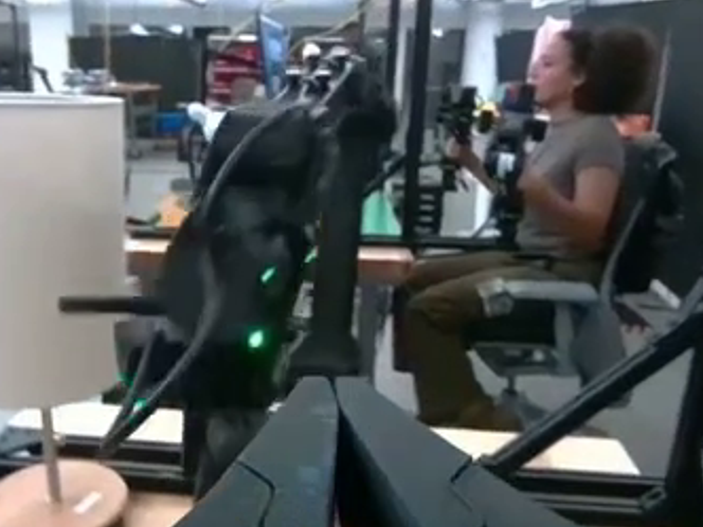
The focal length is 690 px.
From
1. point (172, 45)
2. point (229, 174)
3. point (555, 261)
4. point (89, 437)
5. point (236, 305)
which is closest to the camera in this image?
point (236, 305)

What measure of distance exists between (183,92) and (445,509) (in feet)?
17.54

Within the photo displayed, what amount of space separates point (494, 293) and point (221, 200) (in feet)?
4.45

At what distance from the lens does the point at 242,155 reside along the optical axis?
0.43 meters

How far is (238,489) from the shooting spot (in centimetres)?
6.8

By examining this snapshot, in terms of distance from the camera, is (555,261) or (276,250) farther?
(555,261)

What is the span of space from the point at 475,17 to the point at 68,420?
190.68 inches

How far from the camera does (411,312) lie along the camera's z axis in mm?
1780

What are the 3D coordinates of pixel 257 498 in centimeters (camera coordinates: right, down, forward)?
(-0.9, 2.3, 6.5)

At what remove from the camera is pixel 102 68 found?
5.01 meters

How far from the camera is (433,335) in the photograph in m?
1.78

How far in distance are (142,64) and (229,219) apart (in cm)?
507.3

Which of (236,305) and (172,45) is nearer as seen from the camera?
(236,305)

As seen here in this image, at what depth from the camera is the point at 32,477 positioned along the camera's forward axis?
66.5 cm

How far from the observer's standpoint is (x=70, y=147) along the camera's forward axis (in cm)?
50.3

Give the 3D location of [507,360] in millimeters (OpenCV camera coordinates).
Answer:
(401, 256, 1842)

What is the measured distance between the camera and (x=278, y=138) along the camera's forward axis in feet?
1.41

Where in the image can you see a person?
(555, 159)
